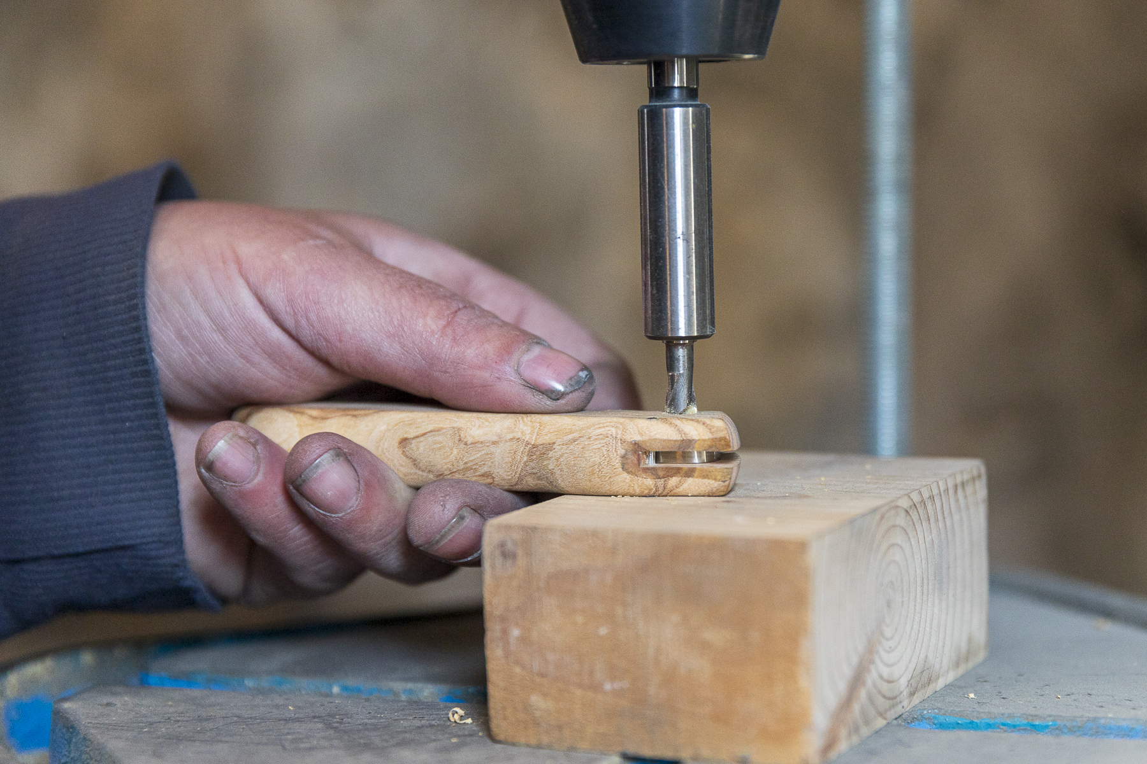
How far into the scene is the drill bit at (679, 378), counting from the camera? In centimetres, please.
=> Roughly 33.1 cm
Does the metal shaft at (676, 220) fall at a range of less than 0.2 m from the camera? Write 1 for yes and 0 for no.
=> 0
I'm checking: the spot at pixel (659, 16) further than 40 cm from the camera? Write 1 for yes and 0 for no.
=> 0
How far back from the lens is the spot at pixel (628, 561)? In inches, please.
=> Roughly 11.3 in
